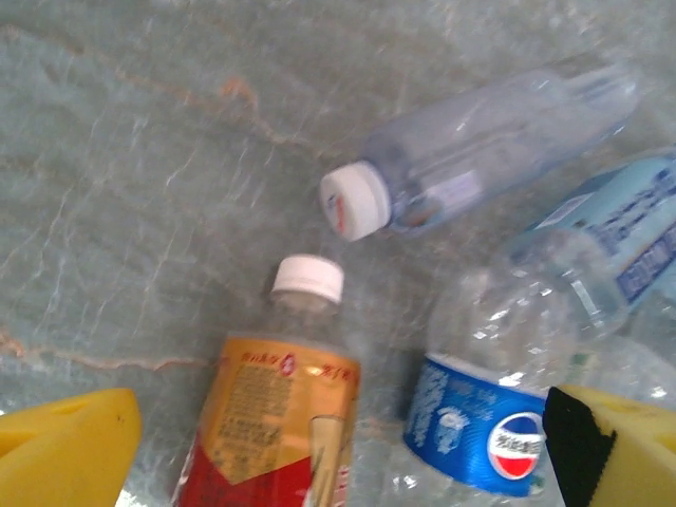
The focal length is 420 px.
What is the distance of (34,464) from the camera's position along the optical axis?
0.07 m

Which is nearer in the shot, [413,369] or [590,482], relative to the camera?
[590,482]

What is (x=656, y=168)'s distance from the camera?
0.697 ft

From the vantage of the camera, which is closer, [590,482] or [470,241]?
[590,482]

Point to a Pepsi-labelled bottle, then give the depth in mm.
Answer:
[481, 417], 164 mm

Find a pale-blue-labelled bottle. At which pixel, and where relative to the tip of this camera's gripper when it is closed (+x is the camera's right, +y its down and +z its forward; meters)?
(623,226), offset (0.137, -0.048, 0.102)

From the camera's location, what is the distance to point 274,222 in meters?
0.20

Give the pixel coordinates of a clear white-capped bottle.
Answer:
(475, 148)

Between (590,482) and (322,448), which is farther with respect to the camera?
(322,448)

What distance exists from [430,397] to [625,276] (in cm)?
10.8

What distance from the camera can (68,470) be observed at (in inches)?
2.88

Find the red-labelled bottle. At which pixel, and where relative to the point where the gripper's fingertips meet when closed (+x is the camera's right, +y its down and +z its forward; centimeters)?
[277,423], offset (-2.0, 2.1, 4.4)

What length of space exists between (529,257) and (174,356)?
16.9 centimetres

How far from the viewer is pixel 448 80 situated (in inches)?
9.59

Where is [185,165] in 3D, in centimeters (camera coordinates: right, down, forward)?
(-6.9, -4.1, 19.3)

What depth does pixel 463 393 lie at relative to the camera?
0.17 m

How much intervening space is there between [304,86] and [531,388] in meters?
0.18

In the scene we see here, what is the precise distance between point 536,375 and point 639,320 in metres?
0.15

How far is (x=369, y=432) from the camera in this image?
204 millimetres

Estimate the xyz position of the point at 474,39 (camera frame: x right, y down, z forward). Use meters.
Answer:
(0.087, -0.132, 0.254)

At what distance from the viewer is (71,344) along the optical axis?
0.17 metres
